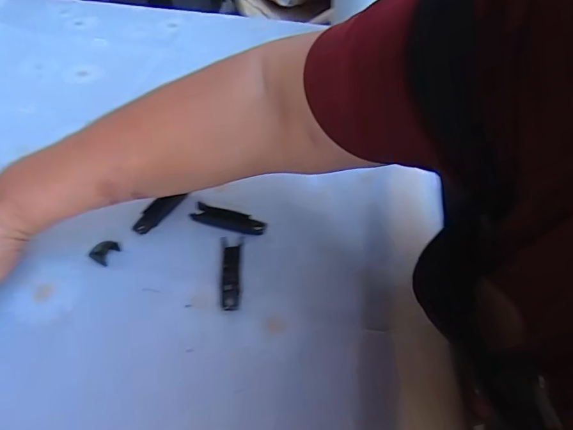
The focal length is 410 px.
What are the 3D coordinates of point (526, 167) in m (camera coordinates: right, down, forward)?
(0.132, -0.026, 0.226)

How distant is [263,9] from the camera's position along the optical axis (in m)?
0.816

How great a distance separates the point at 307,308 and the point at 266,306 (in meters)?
0.030

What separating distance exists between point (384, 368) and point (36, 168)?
0.888 ft

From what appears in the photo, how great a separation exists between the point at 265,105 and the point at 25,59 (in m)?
0.427

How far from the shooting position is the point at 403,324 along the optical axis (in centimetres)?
29.4

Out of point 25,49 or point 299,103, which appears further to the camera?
point 25,49

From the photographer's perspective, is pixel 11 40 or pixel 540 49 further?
pixel 11 40

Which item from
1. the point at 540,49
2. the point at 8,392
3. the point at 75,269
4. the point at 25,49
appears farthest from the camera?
the point at 25,49

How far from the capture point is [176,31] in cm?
58.8

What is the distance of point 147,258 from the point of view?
12.94 inches

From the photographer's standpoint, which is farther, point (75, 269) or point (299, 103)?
point (75, 269)

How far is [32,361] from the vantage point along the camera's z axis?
0.267 meters

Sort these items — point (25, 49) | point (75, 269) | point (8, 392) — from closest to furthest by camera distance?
point (8, 392) < point (75, 269) < point (25, 49)

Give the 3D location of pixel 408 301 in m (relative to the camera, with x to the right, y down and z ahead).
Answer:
(0.089, 0.063, 0.300)

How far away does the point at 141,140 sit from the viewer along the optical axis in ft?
0.908

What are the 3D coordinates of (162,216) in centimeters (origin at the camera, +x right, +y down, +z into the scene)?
(-10.7, 0.1, 35.2)

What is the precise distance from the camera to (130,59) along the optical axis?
528 mm

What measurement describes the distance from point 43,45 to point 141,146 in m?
0.406

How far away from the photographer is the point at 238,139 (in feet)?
0.943

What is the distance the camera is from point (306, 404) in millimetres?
270

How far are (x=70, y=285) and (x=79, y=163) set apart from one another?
3.76 inches

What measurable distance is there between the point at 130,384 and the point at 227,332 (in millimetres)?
69
